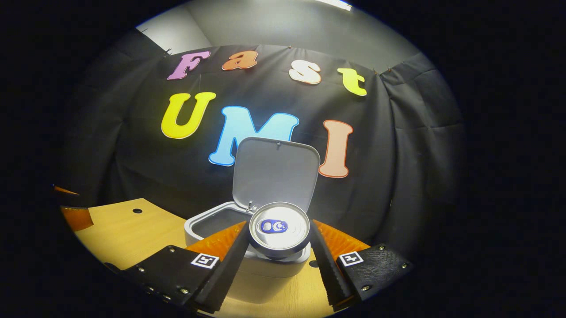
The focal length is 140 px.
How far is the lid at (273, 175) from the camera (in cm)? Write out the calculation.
Real span ≈ 19.5 cm
Edge pixels: (234, 170), (316, 181)
Span in pixels = √((316 − 234)² + (181 − 170)²) = 83 px
Depth = focal length × real span / span in pixels = 140 × 19.5 / 83 = 32.9 cm
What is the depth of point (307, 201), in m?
0.316
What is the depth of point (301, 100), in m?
0.620
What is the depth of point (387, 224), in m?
0.496
